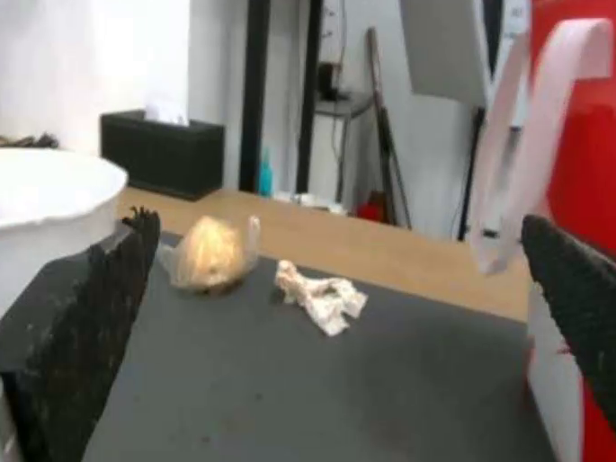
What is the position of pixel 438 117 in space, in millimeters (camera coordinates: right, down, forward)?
(843, -554, 2828)

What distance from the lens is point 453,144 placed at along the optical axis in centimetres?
283.6

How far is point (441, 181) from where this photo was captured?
9.517 feet

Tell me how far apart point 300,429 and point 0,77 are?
3.395ft

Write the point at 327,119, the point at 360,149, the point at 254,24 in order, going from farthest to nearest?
the point at 360,149 > the point at 327,119 > the point at 254,24

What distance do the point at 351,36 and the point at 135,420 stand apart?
277.8 centimetres

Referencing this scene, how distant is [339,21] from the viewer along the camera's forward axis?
2.67 metres

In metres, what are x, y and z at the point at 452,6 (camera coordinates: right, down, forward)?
(0.537, -0.626, 1.615)

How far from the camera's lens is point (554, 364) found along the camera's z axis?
0.29 m

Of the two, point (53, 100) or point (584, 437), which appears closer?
point (584, 437)

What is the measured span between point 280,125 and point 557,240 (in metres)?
1.40

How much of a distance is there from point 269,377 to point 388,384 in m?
0.11

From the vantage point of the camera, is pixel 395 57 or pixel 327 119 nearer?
pixel 327 119

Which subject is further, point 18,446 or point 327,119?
point 327,119

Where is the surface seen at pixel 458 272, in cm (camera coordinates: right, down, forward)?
(22.6, 4.7, 65.9)

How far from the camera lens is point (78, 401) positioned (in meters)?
0.08

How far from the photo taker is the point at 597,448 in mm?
245

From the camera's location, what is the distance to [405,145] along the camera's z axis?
291.9 centimetres

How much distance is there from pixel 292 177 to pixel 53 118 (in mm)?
831

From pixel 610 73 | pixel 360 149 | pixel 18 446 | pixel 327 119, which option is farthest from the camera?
pixel 360 149

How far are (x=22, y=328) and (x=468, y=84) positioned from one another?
181.0 cm

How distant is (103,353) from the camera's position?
9.2 centimetres

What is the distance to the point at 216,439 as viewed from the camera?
0.33 m
